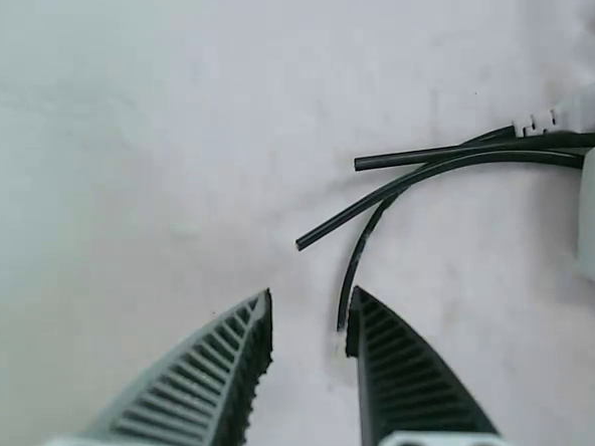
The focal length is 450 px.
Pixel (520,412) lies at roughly 161 mm from the camera.
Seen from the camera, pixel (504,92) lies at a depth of 181 mm.
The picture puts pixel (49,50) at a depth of 223 mm.
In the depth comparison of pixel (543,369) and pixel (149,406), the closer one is pixel (149,406).
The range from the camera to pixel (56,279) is 201 mm.
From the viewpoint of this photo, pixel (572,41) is 180 mm away.
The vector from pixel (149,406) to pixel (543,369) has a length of 140 mm.
